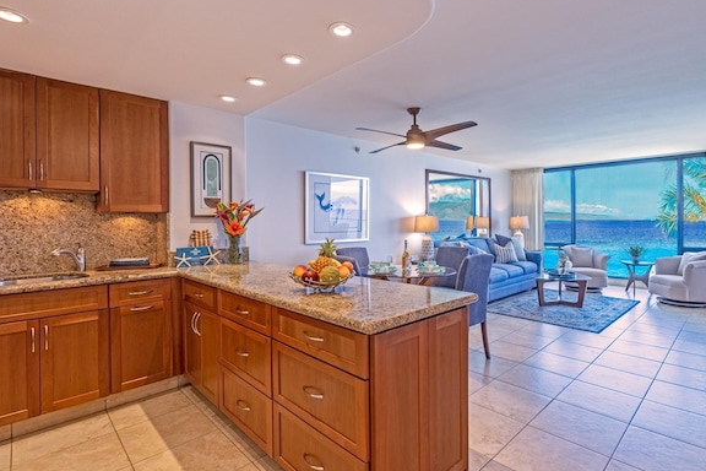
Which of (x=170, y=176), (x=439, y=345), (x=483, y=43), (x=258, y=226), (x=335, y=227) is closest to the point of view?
(x=439, y=345)

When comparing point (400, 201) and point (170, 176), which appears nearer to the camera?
point (170, 176)

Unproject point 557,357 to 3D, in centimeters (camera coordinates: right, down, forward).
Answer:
(191, 114, 350)

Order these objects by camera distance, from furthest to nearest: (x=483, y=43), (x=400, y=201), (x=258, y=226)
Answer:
1. (x=400, y=201)
2. (x=258, y=226)
3. (x=483, y=43)

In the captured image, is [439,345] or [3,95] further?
[3,95]

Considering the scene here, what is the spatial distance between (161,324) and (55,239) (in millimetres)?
1055

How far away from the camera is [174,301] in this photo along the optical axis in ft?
9.50

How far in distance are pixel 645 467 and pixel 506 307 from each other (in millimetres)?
3619

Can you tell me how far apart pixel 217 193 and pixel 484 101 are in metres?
2.67

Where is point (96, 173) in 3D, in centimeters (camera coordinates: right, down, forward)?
(-194, -47, 287)

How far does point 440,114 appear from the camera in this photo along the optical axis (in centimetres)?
403

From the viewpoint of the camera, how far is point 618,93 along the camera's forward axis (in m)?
3.47

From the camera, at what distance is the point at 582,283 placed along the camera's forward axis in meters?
5.24

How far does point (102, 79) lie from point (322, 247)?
6.73 ft

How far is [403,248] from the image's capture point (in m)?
5.82

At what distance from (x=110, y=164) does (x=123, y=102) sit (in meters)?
0.50

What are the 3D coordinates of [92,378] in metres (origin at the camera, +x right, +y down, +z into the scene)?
(-1.77, 0.97, 2.54)

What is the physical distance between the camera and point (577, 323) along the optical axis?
462 centimetres

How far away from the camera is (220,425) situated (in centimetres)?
243

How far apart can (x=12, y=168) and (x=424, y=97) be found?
3.19 m

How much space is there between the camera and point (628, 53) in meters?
2.64

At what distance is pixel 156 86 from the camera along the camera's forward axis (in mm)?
2875

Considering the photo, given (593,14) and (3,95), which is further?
(3,95)
